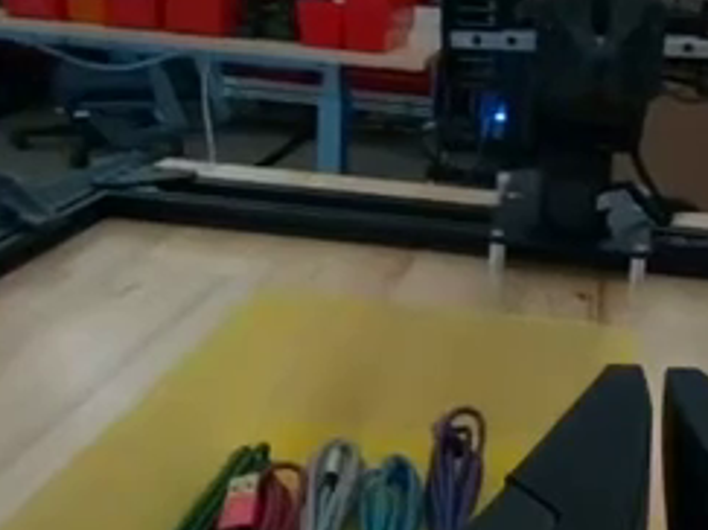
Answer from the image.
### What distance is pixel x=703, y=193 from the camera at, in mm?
It's roughly 2205 millimetres from the lens.

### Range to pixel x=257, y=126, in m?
Pixel x=257, y=126 sits about 4.467 metres away.

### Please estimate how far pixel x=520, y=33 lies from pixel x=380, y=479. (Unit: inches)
10.8 inches or so.

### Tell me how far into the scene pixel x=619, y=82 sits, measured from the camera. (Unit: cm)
Close to 50.3 centimetres.

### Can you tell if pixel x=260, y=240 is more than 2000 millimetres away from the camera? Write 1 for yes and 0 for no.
0

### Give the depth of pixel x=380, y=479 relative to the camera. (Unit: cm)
Maybe 42.8 centimetres.

